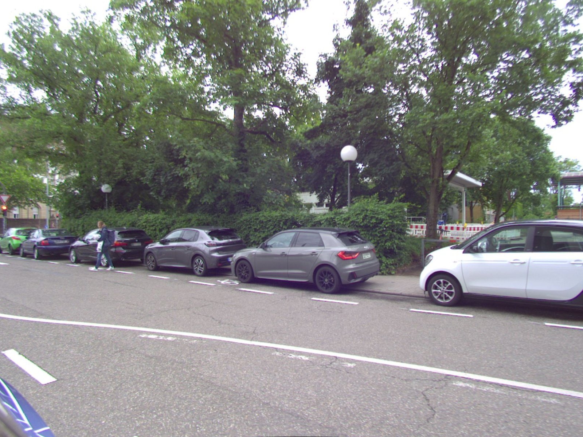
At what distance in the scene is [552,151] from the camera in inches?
1585

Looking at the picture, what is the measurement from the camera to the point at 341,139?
1326cm

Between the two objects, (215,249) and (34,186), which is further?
(34,186)

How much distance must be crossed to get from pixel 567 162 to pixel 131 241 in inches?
3609

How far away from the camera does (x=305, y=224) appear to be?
12117 mm

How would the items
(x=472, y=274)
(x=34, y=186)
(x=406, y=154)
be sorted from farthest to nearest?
(x=34, y=186), (x=406, y=154), (x=472, y=274)

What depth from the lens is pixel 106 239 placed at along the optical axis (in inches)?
486

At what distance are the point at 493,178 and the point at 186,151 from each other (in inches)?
1376

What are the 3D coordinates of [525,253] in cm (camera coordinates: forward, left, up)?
(584, -382, -55)

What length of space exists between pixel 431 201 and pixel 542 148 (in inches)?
1365

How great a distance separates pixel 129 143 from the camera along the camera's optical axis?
25545mm

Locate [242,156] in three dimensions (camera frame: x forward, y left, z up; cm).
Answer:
(1452, 193, 239)

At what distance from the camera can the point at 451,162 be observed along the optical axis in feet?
57.2

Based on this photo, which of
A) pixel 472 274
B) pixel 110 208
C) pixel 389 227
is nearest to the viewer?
pixel 472 274

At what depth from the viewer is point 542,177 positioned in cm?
3984

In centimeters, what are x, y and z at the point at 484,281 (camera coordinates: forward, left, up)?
(621, -333, -106)

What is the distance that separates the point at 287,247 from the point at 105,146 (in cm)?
1953

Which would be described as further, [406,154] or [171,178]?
[171,178]

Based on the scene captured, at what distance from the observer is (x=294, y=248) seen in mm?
8510

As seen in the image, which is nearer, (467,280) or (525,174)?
(467,280)

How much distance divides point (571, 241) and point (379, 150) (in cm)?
758

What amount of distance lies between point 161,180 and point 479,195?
3856 cm

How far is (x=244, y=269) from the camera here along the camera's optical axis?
372 inches
